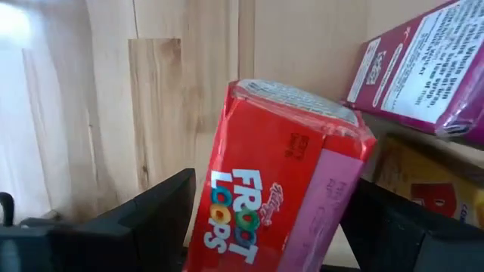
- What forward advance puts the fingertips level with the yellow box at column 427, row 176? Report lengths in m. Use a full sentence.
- The gripper's remaining advance to be level with the yellow box at column 427, row 176 is 0.010 m.
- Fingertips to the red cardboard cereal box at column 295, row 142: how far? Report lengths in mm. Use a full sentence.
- From the end effector fingertips to the red cardboard cereal box at column 295, row 142 it is 45 mm.
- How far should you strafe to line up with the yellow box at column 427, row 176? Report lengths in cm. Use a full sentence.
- I need to move sideways to line up with the yellow box at column 427, row 176, and the move is 8.1 cm to the right.
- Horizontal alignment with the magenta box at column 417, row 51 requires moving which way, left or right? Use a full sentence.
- To reach the magenta box at column 417, row 51, the hand has to go right.
